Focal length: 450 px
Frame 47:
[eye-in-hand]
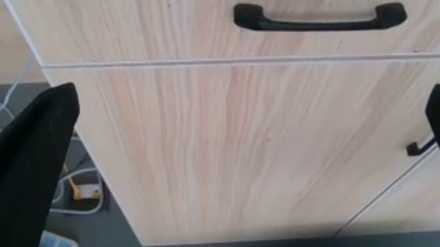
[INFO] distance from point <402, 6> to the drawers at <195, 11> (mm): 152
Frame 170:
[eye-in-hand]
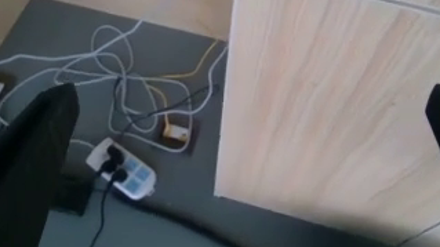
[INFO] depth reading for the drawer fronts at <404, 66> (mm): 503
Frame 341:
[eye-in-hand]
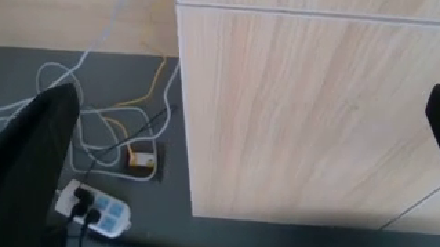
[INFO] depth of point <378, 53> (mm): 462
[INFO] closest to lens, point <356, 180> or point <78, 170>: point <356, 180>
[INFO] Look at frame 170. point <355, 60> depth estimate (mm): 514
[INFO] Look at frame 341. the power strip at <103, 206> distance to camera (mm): 1049
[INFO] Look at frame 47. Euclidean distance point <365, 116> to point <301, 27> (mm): 212
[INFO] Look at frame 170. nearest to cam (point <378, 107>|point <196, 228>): point <378, 107>
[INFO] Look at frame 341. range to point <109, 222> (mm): 1037
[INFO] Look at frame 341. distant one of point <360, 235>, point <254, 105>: point <360, 235>
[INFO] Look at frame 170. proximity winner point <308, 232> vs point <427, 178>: point <427, 178>
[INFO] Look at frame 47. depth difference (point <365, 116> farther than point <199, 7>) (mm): 179
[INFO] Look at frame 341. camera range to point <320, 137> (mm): 639
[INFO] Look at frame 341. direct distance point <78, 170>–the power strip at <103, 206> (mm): 111
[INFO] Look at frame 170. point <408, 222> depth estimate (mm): 896
